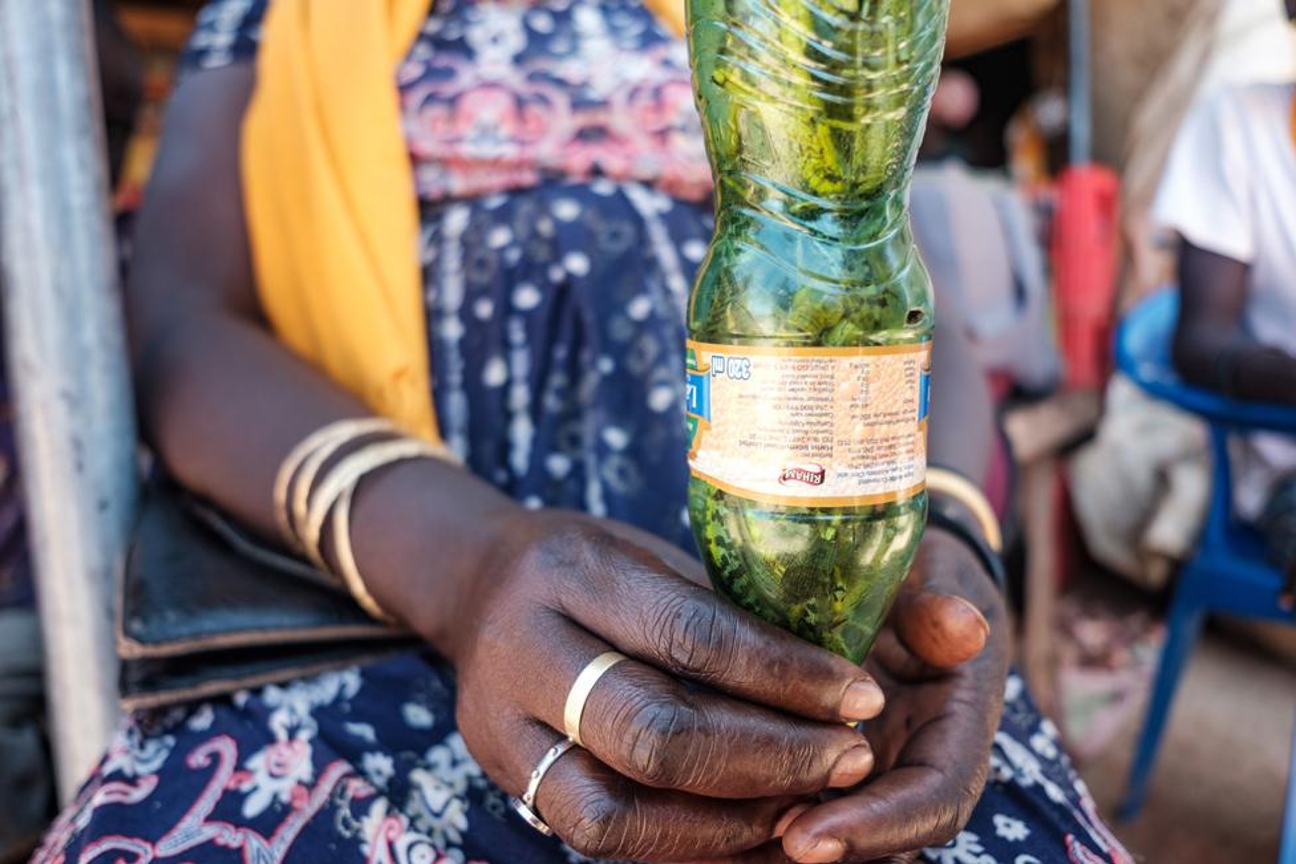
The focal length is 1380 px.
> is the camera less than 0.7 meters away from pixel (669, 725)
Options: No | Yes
Yes
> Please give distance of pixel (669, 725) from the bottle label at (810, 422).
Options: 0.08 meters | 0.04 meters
0.08 meters
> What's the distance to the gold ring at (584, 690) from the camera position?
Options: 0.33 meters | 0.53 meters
0.33 meters
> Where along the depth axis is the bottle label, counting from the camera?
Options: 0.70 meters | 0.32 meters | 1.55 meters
0.32 meters
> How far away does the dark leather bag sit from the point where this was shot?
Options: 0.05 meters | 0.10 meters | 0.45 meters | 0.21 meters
0.45 meters
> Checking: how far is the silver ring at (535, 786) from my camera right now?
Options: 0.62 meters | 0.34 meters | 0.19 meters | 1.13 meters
0.34 meters
